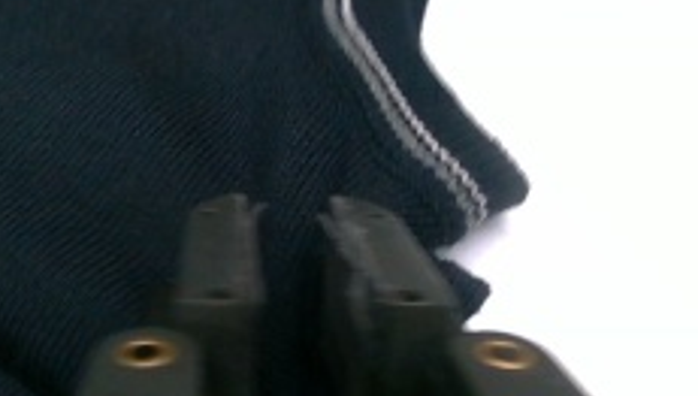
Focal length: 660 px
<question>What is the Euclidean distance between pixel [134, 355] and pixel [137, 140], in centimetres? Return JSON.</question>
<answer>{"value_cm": 9.9}</answer>
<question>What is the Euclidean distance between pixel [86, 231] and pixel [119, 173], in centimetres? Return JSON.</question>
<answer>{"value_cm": 1.9}</answer>
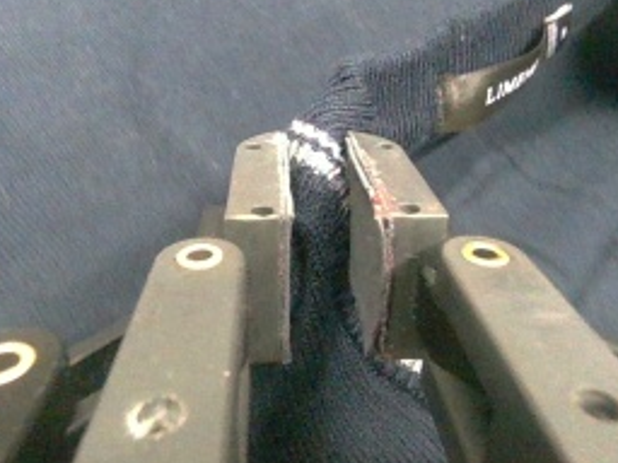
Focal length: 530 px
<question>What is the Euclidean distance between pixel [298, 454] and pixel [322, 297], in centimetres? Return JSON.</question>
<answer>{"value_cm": 3.8}</answer>
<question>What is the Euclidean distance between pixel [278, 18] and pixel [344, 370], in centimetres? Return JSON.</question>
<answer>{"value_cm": 13.6}</answer>
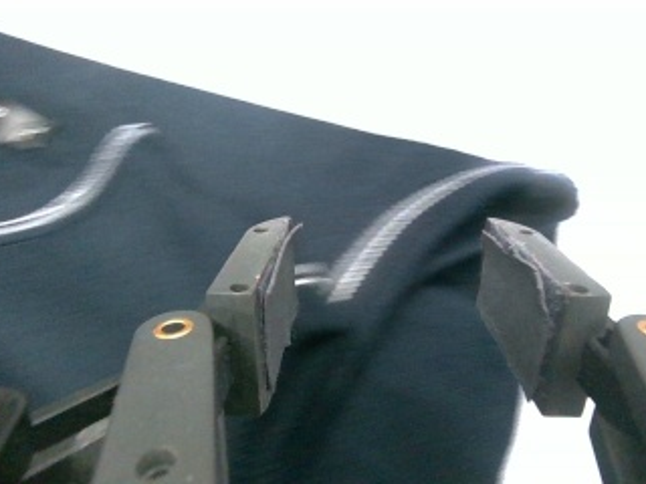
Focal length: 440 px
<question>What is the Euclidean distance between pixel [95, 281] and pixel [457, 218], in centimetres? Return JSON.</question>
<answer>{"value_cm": 13.7}</answer>
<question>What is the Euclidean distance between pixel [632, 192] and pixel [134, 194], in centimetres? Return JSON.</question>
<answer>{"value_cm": 22.4}</answer>
